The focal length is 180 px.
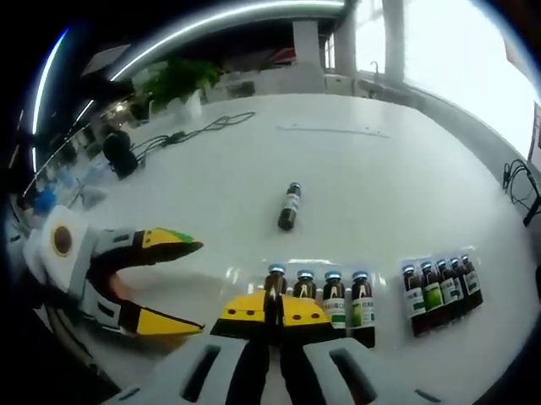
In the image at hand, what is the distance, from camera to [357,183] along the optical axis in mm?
243

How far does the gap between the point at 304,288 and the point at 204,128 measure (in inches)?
21.53

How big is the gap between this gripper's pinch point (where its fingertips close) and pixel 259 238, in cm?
7.4

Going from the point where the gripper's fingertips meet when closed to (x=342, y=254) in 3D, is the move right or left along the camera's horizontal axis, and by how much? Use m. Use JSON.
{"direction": "right", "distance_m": 0.053}

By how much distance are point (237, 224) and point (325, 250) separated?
0.106 metres

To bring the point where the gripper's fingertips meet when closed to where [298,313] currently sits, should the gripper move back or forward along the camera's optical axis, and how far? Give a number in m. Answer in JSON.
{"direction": "back", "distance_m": 0.049}

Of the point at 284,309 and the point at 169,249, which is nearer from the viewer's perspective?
the point at 284,309

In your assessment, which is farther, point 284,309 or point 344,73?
point 344,73

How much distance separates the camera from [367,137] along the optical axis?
14.12 inches

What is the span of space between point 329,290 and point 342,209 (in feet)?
0.361

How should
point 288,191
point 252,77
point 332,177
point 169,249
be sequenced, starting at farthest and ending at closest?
1. point 252,77
2. point 332,177
3. point 288,191
4. point 169,249

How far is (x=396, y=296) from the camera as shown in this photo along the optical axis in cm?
12.4

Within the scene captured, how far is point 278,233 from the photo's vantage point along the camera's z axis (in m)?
0.194

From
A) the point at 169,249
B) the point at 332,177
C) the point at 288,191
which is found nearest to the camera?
the point at 169,249

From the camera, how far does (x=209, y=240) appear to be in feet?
0.632

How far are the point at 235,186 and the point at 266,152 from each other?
10.9 cm

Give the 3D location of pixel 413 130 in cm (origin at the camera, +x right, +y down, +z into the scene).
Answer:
(44.2, -24.7, 42.0)

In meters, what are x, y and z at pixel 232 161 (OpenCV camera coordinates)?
(-0.086, -0.083, 0.319)

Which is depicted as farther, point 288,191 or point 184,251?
point 288,191

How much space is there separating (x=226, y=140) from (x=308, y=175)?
0.820ft

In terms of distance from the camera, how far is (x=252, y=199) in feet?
0.778

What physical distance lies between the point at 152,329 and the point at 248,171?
258mm

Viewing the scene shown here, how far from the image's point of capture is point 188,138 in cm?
46.3

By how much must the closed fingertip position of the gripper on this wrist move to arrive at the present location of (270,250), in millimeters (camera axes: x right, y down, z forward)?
(-20, -9, 51)

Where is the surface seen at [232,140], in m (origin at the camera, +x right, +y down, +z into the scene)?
(-0.110, -0.156, 0.397)

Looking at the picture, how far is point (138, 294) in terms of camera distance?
0.139 meters

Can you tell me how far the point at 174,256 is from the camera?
12.8cm
